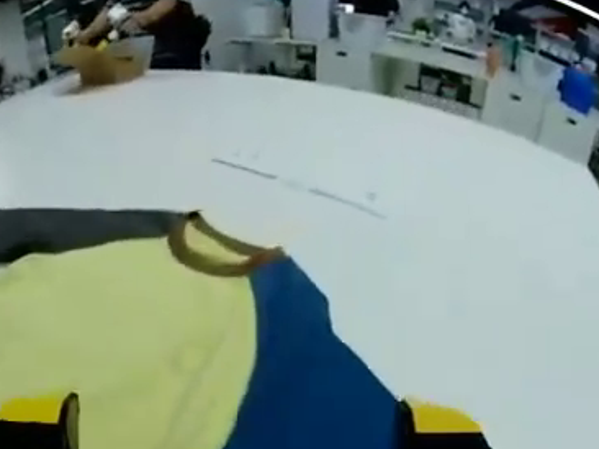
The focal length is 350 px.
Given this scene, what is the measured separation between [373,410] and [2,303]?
371 mm

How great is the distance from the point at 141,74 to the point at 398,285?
130.8 centimetres

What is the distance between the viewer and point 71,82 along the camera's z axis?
50.69 inches

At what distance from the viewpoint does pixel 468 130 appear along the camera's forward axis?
0.761 m

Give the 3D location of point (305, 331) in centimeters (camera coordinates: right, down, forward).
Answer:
(0.7, 8.7, 27.4)

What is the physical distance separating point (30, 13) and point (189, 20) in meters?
4.655

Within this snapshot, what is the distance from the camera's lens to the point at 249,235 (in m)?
0.385

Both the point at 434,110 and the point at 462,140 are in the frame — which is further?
the point at 434,110

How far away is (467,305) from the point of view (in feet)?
1.035

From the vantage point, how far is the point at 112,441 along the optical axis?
0.586 ft

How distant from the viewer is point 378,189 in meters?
0.488

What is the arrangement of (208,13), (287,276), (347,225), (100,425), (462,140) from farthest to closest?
(208,13), (462,140), (347,225), (287,276), (100,425)

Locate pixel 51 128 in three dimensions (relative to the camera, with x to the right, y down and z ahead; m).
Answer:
(-0.641, -0.269, 0.724)

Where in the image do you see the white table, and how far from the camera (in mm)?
[473, 228], 426 mm

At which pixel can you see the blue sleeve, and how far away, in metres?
(301,425), 0.209 metres

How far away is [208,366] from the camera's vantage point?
0.786 ft

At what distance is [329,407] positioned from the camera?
22.3 cm

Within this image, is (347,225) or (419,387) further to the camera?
(347,225)

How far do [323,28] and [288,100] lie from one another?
1672mm
